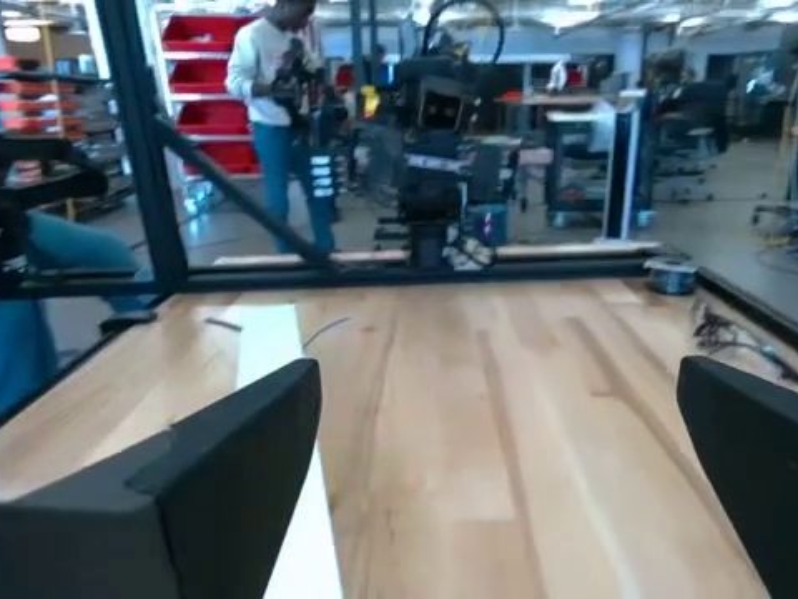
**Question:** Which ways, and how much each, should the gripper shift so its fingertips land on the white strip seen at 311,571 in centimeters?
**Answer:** Go 7.3cm left, 13.6cm down and 8.0cm forward.

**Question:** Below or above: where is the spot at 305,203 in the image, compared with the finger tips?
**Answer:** In the image, the spot at 305,203 is above the finger tips.

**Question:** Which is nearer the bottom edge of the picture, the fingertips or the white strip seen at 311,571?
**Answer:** The white strip seen at 311,571 is nearer the bottom of the picture than the fingertips.

